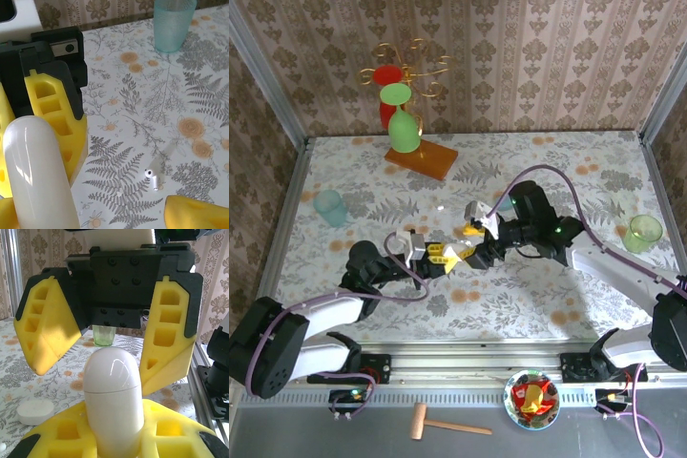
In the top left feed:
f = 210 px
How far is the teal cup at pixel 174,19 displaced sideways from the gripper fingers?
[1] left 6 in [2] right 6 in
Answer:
2
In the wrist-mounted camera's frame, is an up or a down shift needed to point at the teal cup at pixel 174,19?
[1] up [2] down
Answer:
1
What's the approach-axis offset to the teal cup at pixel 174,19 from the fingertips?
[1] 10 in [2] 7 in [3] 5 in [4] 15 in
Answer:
4
